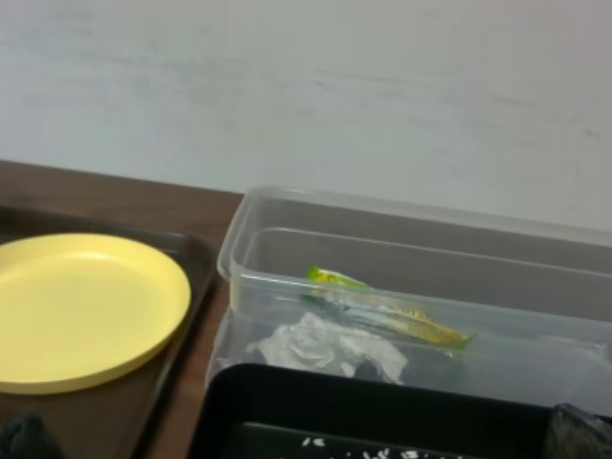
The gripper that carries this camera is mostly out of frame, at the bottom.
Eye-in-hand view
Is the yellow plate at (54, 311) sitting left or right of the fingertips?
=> It's left for the yellow plate at (54, 311).
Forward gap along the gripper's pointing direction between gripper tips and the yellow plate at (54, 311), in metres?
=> That'd be 0.254 metres.
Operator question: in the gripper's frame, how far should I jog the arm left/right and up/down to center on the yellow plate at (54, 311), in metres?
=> It's 0.175 metres to the left and 0.112 metres down in the gripper's frame.
